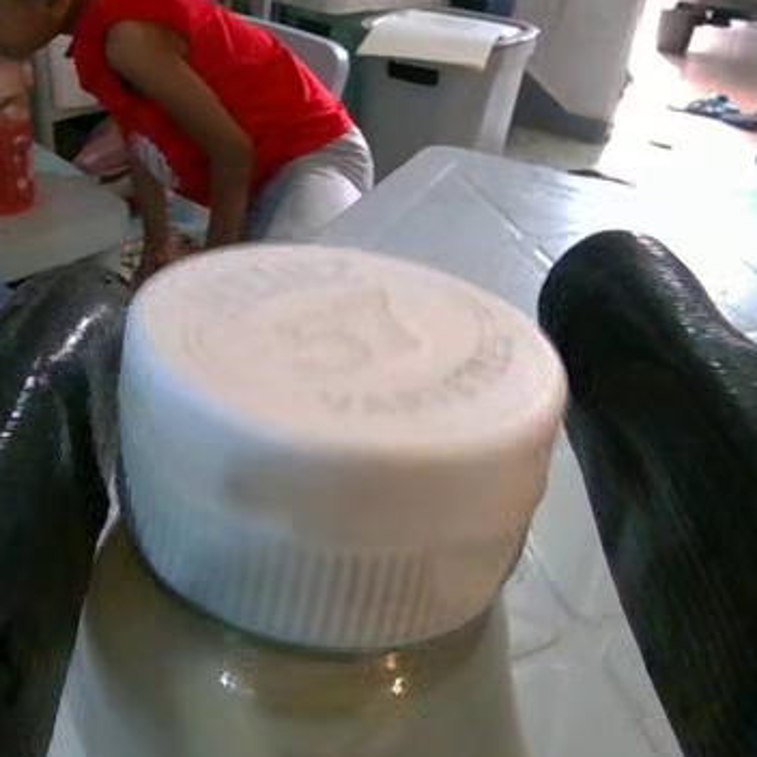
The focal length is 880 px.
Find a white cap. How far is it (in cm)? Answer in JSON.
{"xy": [343, 411], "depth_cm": 6.3}
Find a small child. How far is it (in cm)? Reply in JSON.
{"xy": [229, 125], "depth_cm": 97.4}
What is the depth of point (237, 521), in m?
0.062
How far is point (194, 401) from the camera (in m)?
0.063
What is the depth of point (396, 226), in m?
0.464
